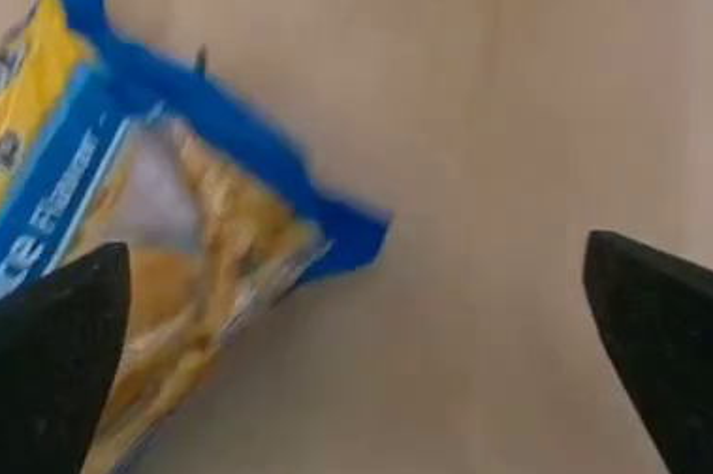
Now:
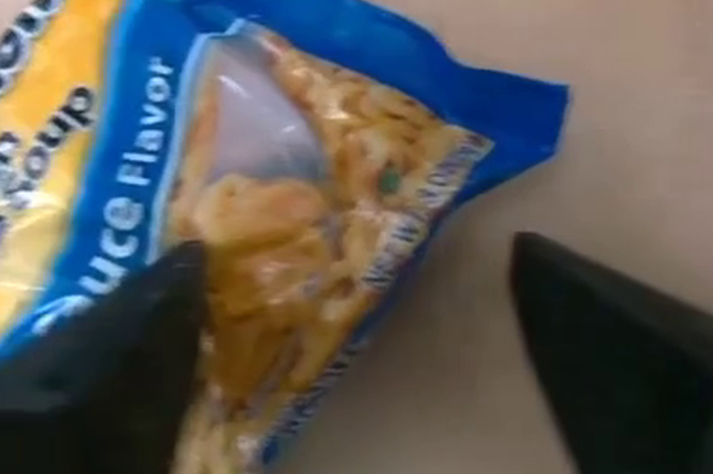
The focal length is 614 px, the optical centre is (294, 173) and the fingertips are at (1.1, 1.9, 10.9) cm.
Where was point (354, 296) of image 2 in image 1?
[206, 352]
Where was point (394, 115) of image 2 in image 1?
[263, 210]
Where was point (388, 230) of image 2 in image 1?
[242, 302]
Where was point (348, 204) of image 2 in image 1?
[214, 276]
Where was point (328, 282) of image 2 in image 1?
[190, 337]
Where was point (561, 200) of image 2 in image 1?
[373, 304]
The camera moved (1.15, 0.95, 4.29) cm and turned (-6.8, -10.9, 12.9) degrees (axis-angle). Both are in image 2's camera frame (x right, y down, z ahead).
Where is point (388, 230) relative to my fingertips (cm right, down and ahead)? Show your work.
Same point in image 1: (242, 302)
Lens distortion: too large to triangulate
Depth ≈ 9.3 cm
Right of the camera = (x − centre x) × depth / focal length = (388 − 294) × 9.3 / 614 = 1.4 cm
Down from the camera = (y − centre y) × depth / focal length = (230 − 173) × 9.3 / 614 = 0.9 cm
Offset = (right, down, depth) − fingertips = (1.4, 0.9, 9.3) − (1.1, 1.9, 10.9) = (0.3, -1.0, -1.6) cm
If I closed now, would that point be between the fingertips? maybe
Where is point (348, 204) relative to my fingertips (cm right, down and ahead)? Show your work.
Same point in image 1: (214, 276)
Lens distortion: small
Corrected for the turn = (214, 276) rotated by (6.8, 10.9, -12.9) degrees = (347, 204)
Disparity in x = 347 − 348 = -1 px, too small to triangulate
Depth ≈ 9.4 cm
Right of the camera = (x − centre x) × depth / focal length = (348 − 294) × 9.4 / 614 = 0.8 cm
Down from the camera = (y − centre y) × depth / focal length = (204 − 173) × 9.4 / 614 = 0.5 cm
Offset = (right, down, depth) − fingertips = (0.8, 0.5, 9.4) − (1.1, 1.9, 10.9) = (-0.3, -1.4, -1.5) cm
If I closed now, would that point be between the fingertips? no
